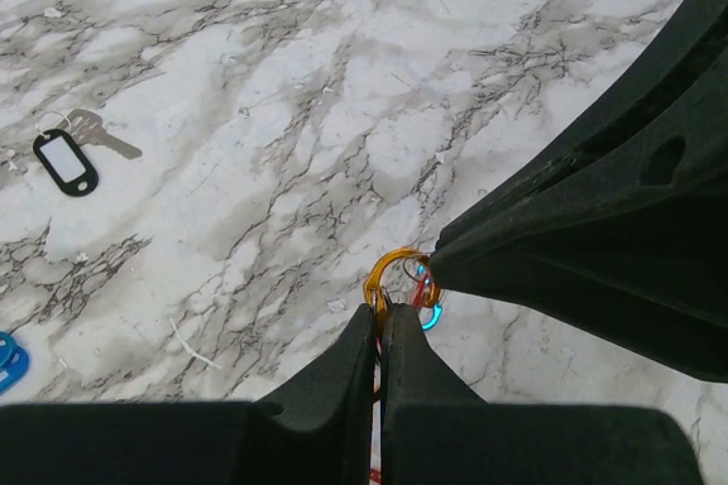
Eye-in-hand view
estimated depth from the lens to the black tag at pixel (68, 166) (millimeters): 295
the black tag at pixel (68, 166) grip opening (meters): 0.022
